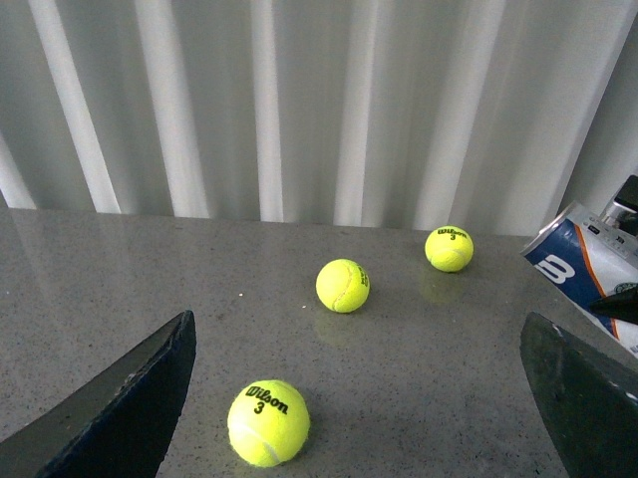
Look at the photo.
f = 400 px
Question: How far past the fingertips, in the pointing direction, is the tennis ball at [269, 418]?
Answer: 0.124 meters

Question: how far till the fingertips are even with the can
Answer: 0.167 meters

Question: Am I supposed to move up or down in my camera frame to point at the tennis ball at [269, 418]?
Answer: down

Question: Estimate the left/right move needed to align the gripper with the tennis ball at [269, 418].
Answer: 0.047 meters left

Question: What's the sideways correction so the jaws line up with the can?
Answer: 0.186 meters right

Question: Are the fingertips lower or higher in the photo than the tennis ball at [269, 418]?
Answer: higher

